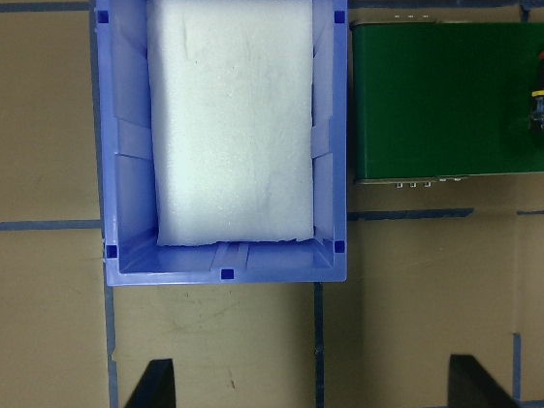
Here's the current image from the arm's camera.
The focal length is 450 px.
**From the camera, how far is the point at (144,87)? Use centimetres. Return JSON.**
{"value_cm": 46}

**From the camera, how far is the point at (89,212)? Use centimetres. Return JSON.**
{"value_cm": 51}

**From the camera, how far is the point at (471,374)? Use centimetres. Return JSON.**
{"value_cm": 13}

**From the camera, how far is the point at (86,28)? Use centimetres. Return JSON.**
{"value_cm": 49}

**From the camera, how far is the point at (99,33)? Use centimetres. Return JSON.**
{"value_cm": 36}

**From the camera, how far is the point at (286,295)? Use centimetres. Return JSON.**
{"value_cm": 52}

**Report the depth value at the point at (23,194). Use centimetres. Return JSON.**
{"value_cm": 50}

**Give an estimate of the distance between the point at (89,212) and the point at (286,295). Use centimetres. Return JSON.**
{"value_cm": 24}

